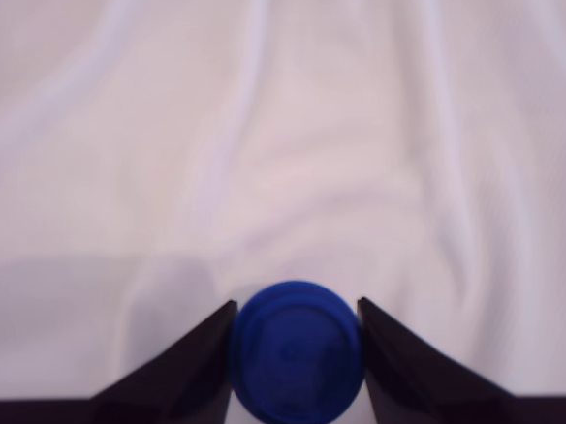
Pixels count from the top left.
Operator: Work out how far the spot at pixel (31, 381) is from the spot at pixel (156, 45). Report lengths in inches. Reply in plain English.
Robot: The distance from the spot at pixel (31, 381) to the spot at pixel (156, 45) is 5.7 in.
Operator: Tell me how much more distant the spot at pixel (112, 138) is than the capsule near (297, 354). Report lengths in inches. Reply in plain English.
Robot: The additional distance from the camera to the spot at pixel (112, 138), beyond the capsule near (297, 354), is 3.2 in.
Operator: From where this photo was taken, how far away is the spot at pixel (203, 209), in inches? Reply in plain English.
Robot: The distance from the camera to the spot at pixel (203, 209) comes out to 7.1 in.
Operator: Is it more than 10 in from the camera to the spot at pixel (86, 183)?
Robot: no
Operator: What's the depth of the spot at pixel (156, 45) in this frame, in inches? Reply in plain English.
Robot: The spot at pixel (156, 45) is at a depth of 7.4 in.
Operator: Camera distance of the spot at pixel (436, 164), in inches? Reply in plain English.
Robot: Measured from the camera, the spot at pixel (436, 164) is 7.4 in away.
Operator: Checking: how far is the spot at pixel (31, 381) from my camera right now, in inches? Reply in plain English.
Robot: Relative to the camera, the spot at pixel (31, 381) sits at a depth of 6.6 in.
